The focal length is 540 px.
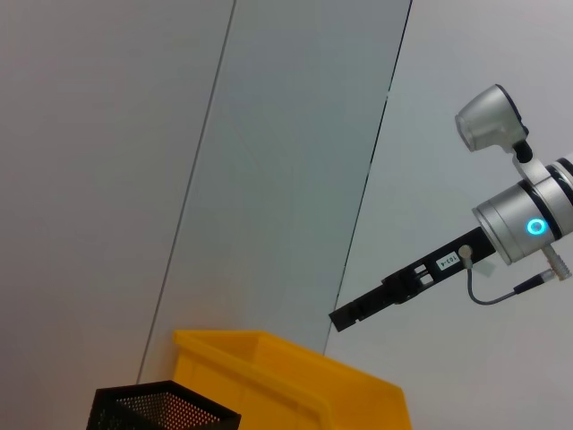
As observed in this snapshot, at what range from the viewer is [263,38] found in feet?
1.871

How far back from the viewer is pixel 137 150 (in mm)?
456

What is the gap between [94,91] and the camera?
1.353ft

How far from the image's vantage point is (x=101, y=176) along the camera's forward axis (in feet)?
1.414

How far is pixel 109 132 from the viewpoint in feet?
1.410

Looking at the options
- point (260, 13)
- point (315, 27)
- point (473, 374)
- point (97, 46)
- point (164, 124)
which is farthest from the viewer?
point (473, 374)

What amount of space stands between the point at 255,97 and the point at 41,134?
249 millimetres

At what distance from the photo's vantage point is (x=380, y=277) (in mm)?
822

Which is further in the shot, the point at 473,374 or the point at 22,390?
the point at 473,374

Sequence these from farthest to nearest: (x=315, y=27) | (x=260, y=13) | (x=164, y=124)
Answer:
(x=315, y=27) > (x=260, y=13) > (x=164, y=124)

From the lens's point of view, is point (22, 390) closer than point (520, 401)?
Yes

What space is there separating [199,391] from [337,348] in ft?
1.231

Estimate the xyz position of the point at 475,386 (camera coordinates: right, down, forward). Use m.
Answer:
(0.261, 0.226, 0.736)

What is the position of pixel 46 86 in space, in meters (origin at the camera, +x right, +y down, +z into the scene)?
(-0.162, -0.090, 0.380)

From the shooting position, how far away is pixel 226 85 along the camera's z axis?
0.535m

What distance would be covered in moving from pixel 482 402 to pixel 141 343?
0.474 meters

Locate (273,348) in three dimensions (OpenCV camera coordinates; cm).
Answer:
(-0.8, 14.8, 61.3)

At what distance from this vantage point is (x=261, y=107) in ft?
1.930

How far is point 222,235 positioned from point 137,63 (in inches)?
7.92

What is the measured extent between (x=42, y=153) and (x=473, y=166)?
591 millimetres

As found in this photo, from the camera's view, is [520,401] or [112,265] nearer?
[112,265]

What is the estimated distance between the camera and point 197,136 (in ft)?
1.684

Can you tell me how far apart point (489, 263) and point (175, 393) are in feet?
1.649
